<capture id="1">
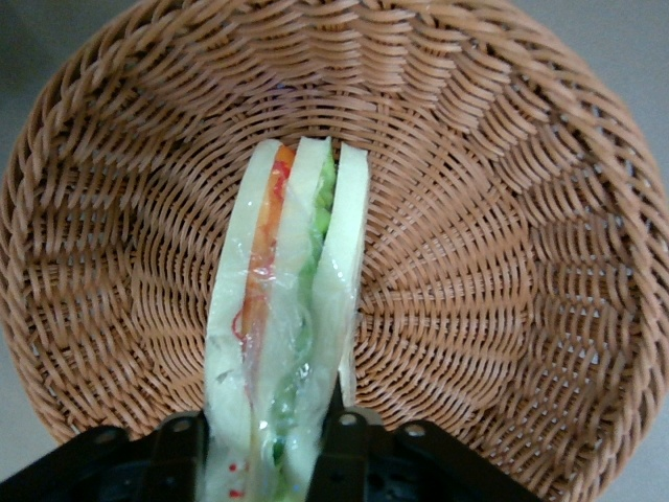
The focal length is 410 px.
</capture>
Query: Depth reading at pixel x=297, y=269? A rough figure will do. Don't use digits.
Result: Fourteen centimetres.
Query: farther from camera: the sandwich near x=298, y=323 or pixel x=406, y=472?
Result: The sandwich near x=298, y=323.
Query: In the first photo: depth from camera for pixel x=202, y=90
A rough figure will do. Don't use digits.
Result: Eighteen centimetres.
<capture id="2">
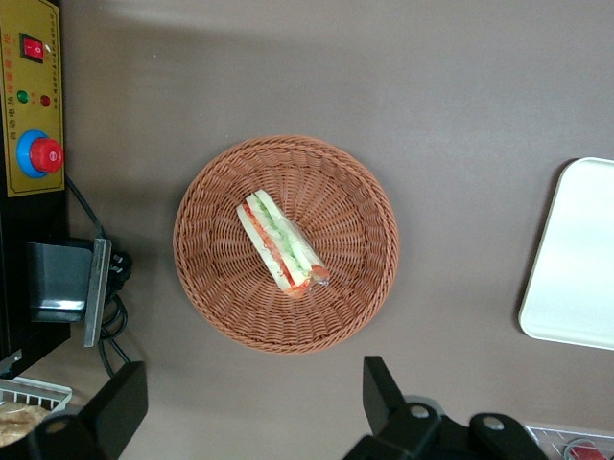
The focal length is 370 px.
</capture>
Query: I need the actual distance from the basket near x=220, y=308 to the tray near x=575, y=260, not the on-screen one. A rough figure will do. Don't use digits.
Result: Fifty centimetres.
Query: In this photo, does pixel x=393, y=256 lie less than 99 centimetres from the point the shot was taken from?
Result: Yes.
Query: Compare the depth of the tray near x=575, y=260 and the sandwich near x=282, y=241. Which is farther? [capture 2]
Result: The tray.
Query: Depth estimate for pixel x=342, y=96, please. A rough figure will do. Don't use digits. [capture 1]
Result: Eighteen centimetres.
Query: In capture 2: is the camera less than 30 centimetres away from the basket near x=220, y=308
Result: No.
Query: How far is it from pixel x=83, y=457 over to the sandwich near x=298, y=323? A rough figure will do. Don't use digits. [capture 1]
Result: Seven centimetres.
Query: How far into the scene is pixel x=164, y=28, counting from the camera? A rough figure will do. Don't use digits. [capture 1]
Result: Fifteen centimetres.
